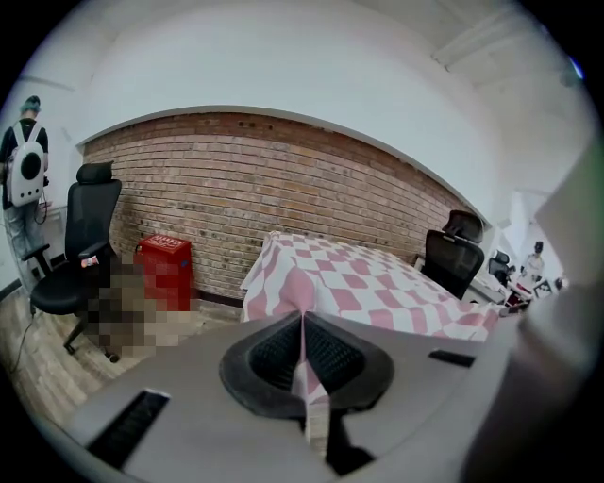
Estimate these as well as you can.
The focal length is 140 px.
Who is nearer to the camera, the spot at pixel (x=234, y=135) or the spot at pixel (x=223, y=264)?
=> The spot at pixel (x=234, y=135).
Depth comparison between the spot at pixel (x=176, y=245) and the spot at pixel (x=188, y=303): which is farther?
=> The spot at pixel (x=188, y=303).
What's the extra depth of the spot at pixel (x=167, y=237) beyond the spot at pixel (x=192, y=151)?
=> 12.7 centimetres.
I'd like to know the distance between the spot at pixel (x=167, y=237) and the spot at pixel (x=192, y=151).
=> 66.0 centimetres.
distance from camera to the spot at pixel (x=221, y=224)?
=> 90.7 centimetres.
